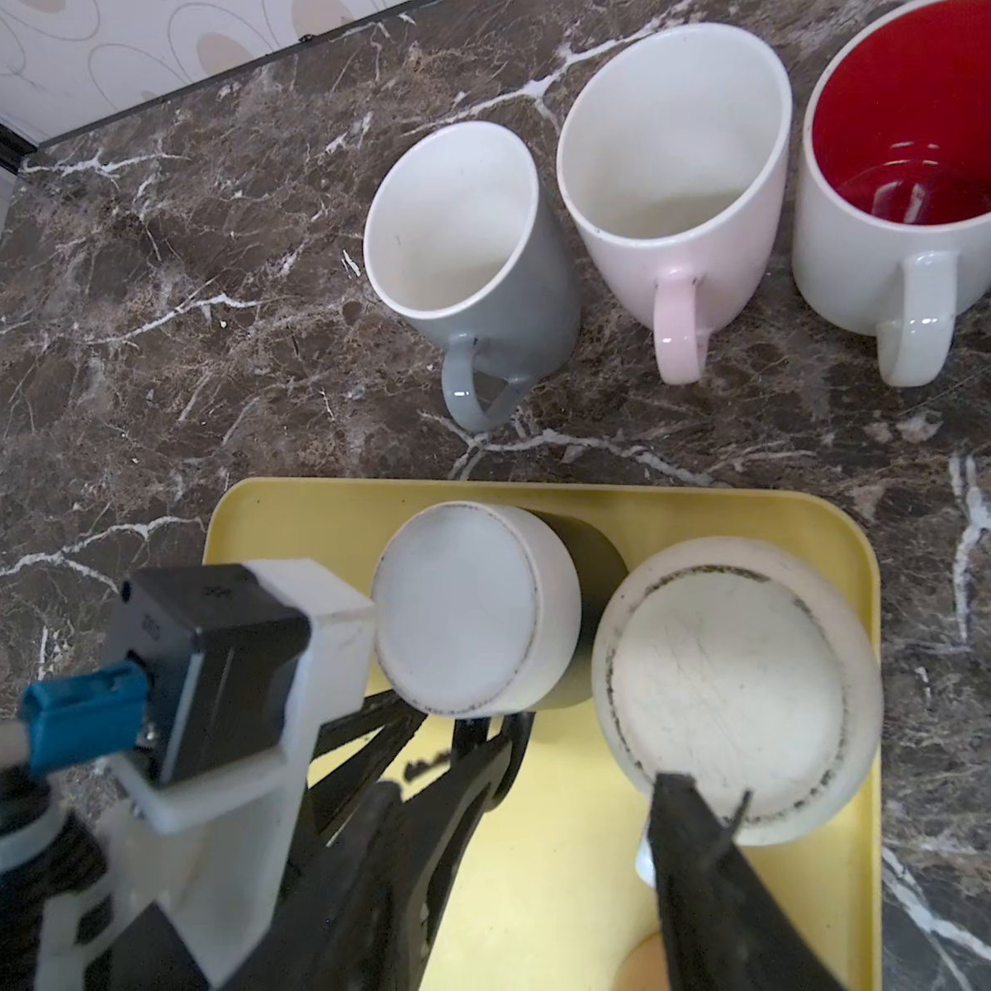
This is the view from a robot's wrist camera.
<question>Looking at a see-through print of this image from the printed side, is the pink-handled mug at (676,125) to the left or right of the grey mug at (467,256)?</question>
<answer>right</answer>
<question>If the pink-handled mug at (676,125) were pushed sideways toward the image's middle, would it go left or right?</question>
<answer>left</answer>
